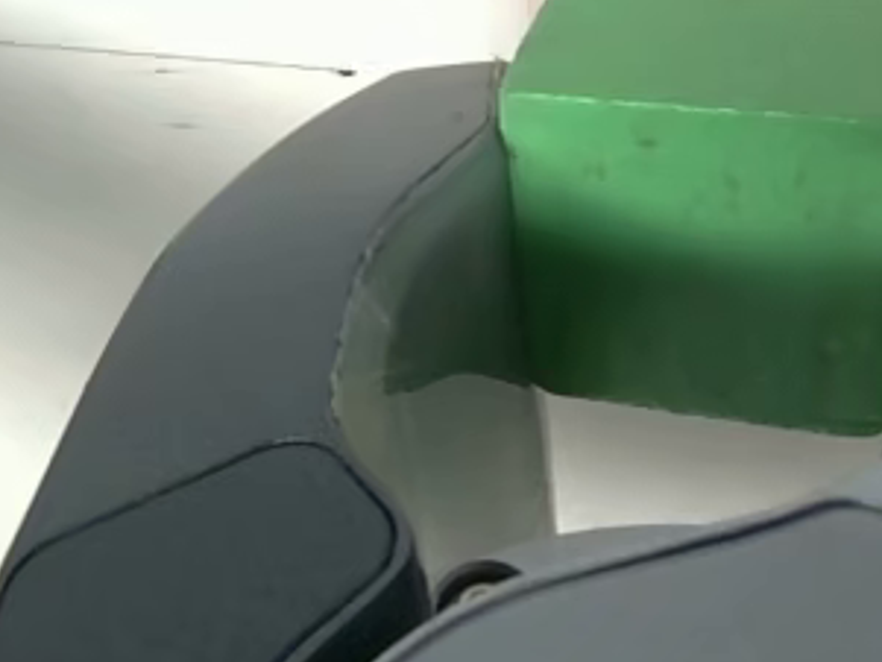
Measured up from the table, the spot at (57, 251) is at 0.000 metres.
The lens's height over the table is 0.248 metres.
